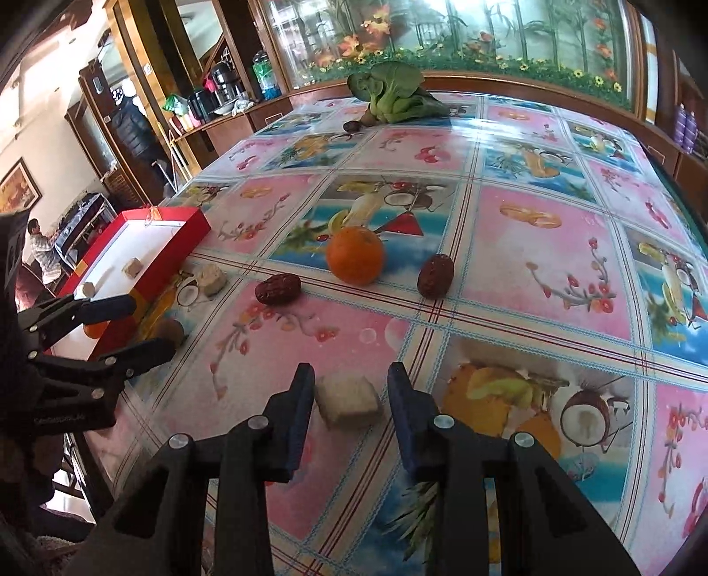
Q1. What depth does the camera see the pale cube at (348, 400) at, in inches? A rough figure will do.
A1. 4 in.

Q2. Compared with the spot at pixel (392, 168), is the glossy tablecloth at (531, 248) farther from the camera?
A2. No.

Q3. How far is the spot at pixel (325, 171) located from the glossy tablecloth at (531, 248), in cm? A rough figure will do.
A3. 22 cm.

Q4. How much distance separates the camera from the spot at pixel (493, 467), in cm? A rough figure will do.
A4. 6 cm.

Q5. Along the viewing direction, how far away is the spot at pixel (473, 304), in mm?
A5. 143 mm.

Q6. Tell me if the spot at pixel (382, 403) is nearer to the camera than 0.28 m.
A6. Yes.

